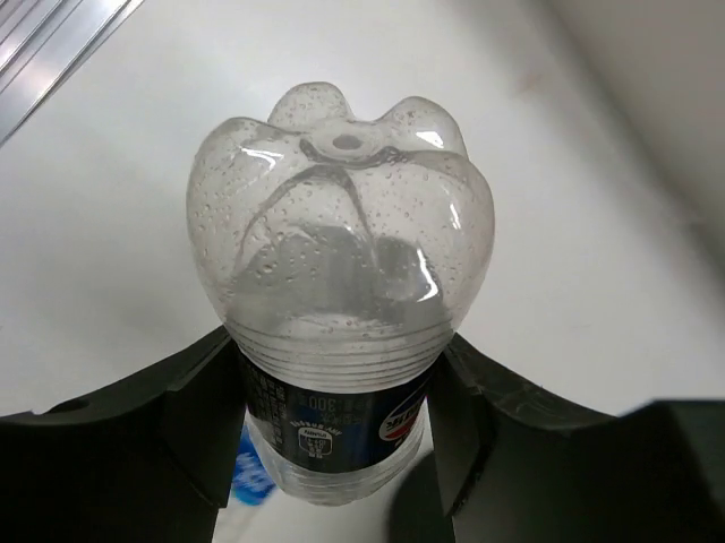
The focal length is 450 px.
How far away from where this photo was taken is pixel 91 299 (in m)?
0.34

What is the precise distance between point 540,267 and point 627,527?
44.2 centimetres

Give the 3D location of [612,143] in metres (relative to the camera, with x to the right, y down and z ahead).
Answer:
(0.259, -0.133, 0.441)

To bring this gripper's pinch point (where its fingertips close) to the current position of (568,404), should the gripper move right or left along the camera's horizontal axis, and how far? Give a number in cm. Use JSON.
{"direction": "right", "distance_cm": 4.3}

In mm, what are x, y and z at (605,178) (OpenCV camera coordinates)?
(255, -99, 448)

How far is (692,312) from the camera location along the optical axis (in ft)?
1.70

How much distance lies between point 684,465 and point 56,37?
0.41m

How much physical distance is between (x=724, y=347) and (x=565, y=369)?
234mm

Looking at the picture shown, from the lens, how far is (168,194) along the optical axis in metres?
0.34

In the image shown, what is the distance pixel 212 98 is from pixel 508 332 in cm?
34.7

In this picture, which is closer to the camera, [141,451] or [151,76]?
[141,451]

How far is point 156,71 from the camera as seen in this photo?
12.82 inches

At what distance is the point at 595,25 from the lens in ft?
1.28

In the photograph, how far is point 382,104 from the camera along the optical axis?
374 mm

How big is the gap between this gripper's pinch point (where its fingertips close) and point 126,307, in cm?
26.9

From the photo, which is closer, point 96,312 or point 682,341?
point 96,312

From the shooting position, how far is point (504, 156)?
1.354 ft

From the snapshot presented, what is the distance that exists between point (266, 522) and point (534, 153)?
0.43 meters

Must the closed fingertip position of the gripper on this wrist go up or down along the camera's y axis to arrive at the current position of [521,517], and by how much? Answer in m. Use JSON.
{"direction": "down", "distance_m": 0.018}

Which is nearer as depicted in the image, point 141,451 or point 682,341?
point 141,451

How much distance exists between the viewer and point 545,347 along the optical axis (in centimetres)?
46.9

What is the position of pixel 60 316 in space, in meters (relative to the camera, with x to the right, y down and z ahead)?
(-0.227, 0.031, 0.341)

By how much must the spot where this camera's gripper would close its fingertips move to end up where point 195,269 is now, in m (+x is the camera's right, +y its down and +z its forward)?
(-0.122, -0.022, 0.208)

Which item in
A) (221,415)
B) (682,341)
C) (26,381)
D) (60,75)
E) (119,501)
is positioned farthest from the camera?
(682,341)

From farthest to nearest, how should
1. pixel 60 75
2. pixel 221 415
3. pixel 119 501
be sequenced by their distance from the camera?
pixel 60 75
pixel 221 415
pixel 119 501

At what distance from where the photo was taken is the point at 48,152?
31.8 centimetres

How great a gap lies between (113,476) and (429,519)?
40.6 cm
